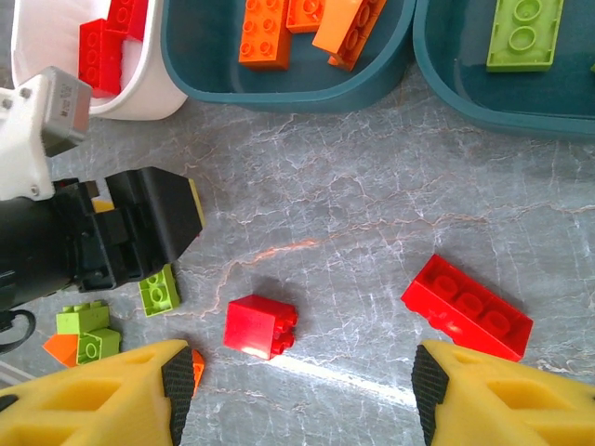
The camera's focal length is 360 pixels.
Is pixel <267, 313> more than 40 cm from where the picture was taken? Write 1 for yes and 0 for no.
0
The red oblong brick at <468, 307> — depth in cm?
19.5 cm
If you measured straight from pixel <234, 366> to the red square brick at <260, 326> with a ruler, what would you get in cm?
6.9 cm
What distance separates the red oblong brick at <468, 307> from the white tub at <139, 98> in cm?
25.4 cm
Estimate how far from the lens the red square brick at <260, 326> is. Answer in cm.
24.4 cm
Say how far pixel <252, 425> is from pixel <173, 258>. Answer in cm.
15.5 cm
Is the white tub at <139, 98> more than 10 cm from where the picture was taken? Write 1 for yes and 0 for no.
1
